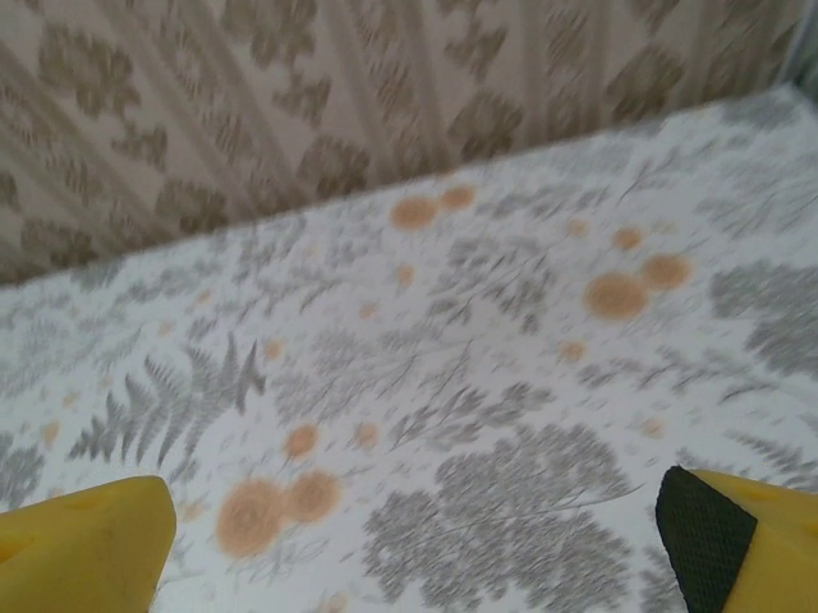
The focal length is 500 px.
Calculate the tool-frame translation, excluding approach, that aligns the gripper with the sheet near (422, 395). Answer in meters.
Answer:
0.007 meters to the right, 0.125 meters down
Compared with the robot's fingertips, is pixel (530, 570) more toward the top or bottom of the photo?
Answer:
bottom
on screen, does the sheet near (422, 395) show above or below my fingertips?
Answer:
above
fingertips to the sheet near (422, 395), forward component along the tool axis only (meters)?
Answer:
0.209 meters
